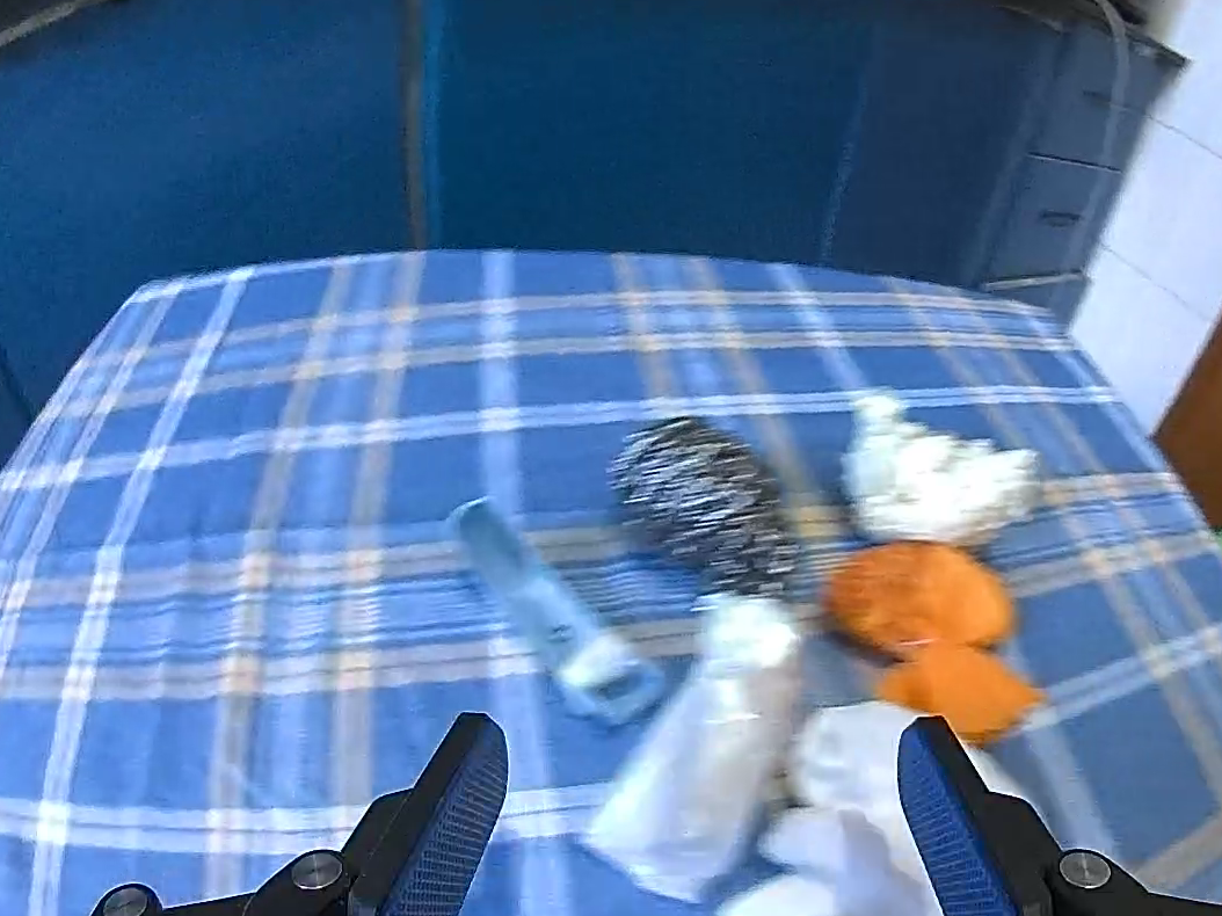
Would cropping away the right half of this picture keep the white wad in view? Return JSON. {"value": "no"}
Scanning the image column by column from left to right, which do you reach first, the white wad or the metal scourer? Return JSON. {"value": "the metal scourer"}
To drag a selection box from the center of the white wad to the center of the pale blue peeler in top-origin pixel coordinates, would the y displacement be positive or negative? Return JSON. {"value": "positive"}
